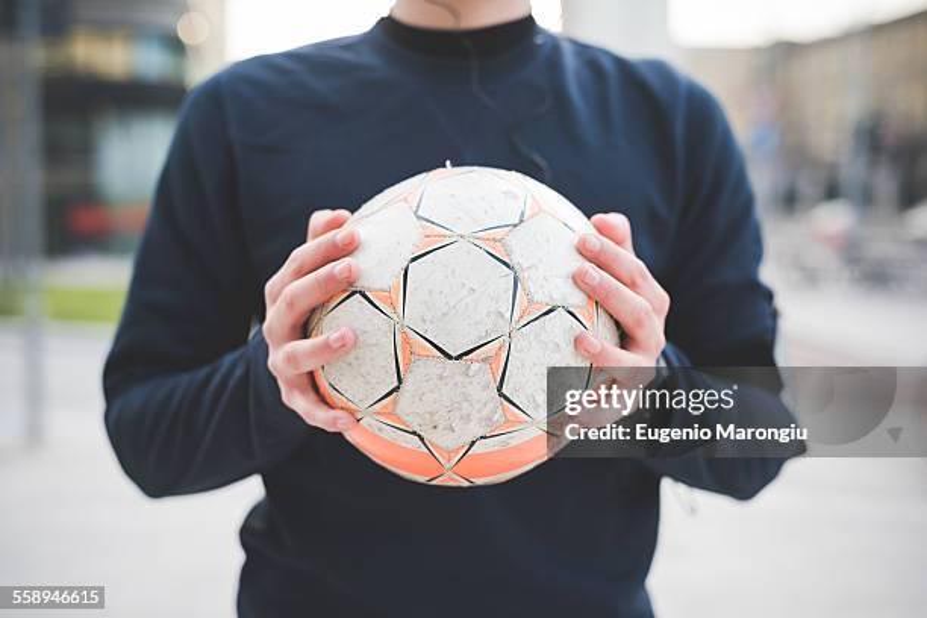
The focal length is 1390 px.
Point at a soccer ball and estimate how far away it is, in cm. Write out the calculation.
Position in the image: (458, 324)
Endpoints: (418, 479), (497, 170)
Size in pixels = √((497 - 418)² + (479 - 170)²) = 319 px
Real size ≈ 22.0 cm
Distance from the camera = focal length · real size / size in pixels = 1390 · 22.0 / 319 = 95.9 cm
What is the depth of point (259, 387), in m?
1.04
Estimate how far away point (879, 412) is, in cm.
126.6
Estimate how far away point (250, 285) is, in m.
1.16
